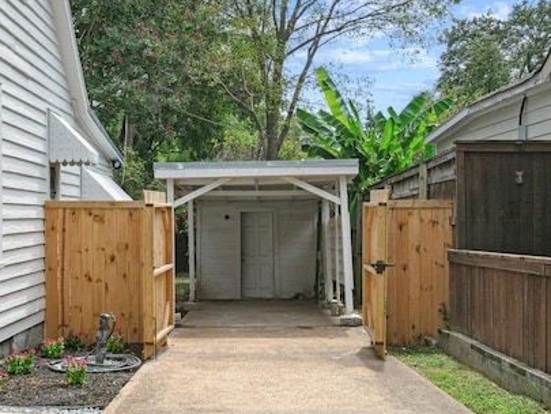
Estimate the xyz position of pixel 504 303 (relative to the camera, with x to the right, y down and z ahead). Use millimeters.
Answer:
(2265, 953, 7027)

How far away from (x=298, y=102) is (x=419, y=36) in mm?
4222

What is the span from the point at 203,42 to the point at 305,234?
6.35 metres

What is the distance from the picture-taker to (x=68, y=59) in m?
10.2

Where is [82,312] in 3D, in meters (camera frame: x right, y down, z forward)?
(-2.54, 1.39, 9.05)

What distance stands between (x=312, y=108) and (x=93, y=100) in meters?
7.86

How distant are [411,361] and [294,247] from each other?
782 centimetres

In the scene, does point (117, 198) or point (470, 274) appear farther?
point (117, 198)

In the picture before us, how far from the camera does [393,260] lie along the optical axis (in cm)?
913

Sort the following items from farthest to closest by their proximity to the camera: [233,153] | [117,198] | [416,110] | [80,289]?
[233,153] > [416,110] > [117,198] > [80,289]

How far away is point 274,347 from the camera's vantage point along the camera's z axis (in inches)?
349

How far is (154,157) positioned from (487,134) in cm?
1430

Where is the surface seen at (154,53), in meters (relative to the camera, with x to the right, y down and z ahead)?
(-2.97, -3.75, 16.97)

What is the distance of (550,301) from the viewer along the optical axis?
5974 millimetres

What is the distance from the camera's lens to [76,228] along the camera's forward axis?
8.99 m

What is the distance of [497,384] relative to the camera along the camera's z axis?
6770 millimetres

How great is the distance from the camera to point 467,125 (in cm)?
1243

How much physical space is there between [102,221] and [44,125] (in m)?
1.50

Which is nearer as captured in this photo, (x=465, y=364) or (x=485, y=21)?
(x=465, y=364)

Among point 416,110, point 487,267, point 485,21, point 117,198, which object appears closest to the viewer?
point 487,267

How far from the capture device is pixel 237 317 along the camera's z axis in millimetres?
12121

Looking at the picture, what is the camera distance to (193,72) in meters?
18.6

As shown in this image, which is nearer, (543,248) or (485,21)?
(543,248)
